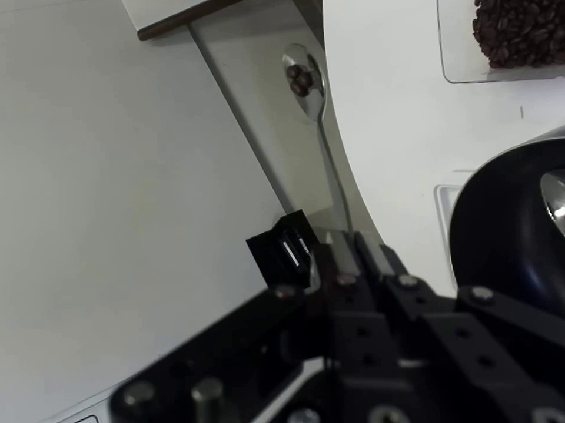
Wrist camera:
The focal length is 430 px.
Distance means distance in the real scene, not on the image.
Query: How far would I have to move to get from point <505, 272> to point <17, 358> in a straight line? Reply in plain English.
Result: It comes to 43.2 inches.
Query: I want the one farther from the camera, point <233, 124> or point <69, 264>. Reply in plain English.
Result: My answer is point <233, 124>.
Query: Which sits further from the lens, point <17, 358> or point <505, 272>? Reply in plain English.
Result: Point <17, 358> is farther.
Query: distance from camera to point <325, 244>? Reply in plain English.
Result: About 6.6 inches from the camera.
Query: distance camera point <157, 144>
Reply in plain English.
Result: It's roughly 55.4 inches from the lens.
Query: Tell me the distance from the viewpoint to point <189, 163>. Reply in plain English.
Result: I'd say 56.0 inches.
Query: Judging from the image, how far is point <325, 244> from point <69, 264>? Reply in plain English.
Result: Around 46.2 inches, point to point.
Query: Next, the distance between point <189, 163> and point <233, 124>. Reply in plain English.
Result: The distance is about 9.6 inches.
